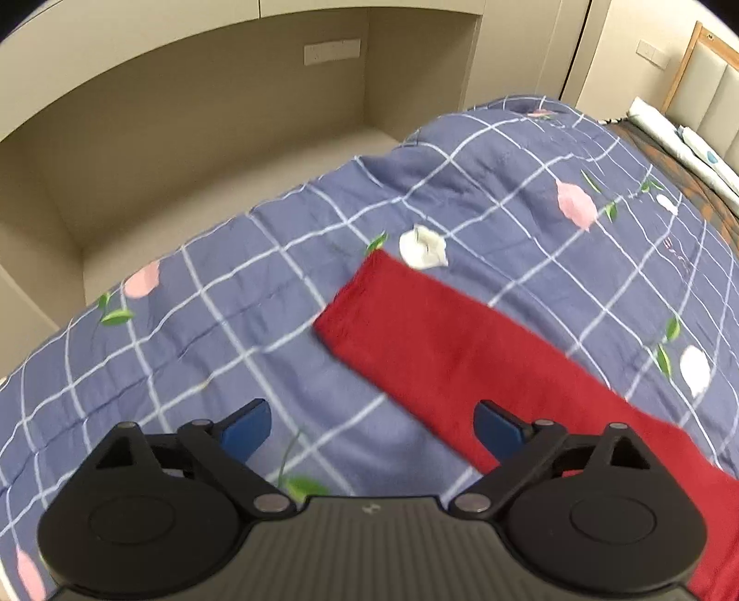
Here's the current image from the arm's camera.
depth of the sleeve seen at <444, 351> (cm) ... 20.2
depth of point <221, 400> (cm) ... 17.2
point <81, 333> depth from viewpoint (cm) ... 18.0
point <521, 179> vs point <510, 372> depth delta (cm) ... 6.7
point <253, 236> distance from lens (cm) ... 23.2
point <359, 97> vs point <425, 28> nearer ... point <425, 28>
